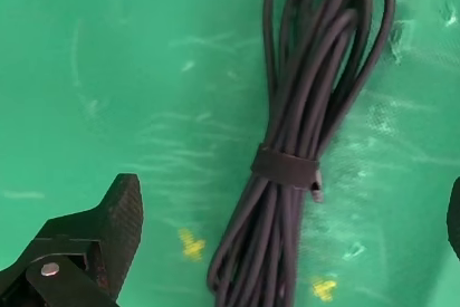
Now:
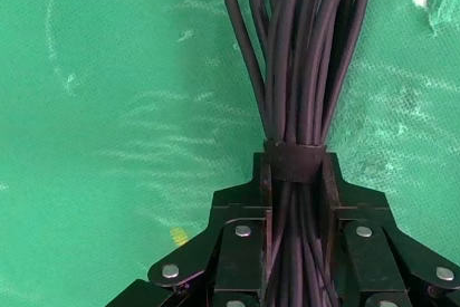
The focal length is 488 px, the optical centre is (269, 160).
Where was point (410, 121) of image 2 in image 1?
[378, 135]
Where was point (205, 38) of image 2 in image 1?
[204, 68]
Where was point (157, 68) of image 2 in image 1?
[165, 93]
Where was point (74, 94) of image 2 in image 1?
[96, 116]
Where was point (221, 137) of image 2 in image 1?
[219, 151]
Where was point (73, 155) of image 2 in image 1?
[96, 167]
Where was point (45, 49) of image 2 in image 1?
[71, 79]
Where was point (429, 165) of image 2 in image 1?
[396, 172]
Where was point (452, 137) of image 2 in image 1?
[415, 148]
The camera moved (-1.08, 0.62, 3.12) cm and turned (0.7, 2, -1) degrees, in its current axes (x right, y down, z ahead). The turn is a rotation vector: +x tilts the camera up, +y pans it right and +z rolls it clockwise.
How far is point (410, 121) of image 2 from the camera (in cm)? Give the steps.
Match in image 1: (378, 135)
Lens distortion: small
Without the rotation = (378, 135) rotated by (-0.7, -2, 1) degrees = (361, 143)
Parallax in x = 361 - 410 = -49 px
Pixels from centre = 361 - 269 = 92 px
Depth = (focal length · move right - pixels from centre · move ahead) / parallax = (488 · (-1.08) - 92 · 3.12) / (-49) = (-527.04 - 287.04) / (-49) = -814.08 / (-49) = 16.6 cm
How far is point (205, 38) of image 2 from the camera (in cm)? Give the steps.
Match in image 1: (204, 68)
Lens distortion: small
Without the rotation = (204, 68) rotated by (-0.7, -2, 1) degrees = (188, 72)
Parallax in y = 72 - 38 = 34 px
Pixels from centre = 72 - 160 = -88 px
Depth = (focal length · move down - pixels from centre · move ahead) / parallax = (488 · 0.62 - (-88) · 3.12) / 34 = (302.56 - (-274.56)) / 34 = 577.12 / 34 = 17.0 cm
